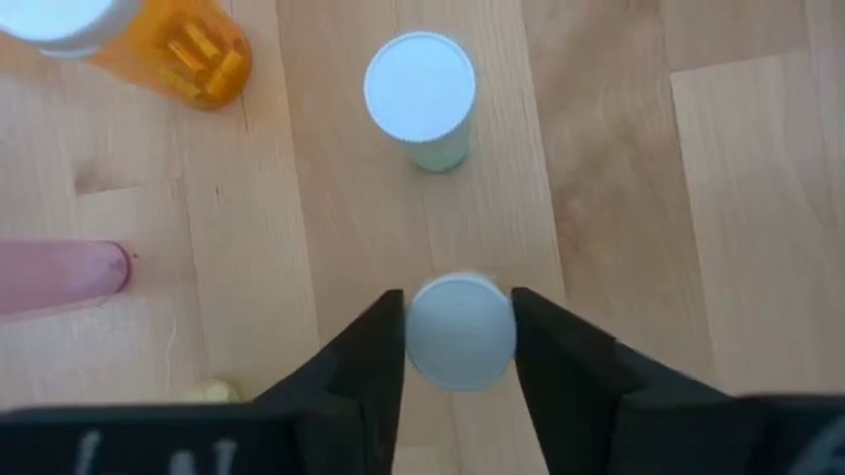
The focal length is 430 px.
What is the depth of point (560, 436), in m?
0.077
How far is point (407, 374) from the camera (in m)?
0.162
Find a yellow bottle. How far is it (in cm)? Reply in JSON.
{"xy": [168, 44], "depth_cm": 13.4}
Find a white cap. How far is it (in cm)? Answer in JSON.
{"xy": [66, 27], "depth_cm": 10.7}
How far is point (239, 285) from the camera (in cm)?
17.1
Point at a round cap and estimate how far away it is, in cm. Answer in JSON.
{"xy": [420, 73], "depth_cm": 10.5}
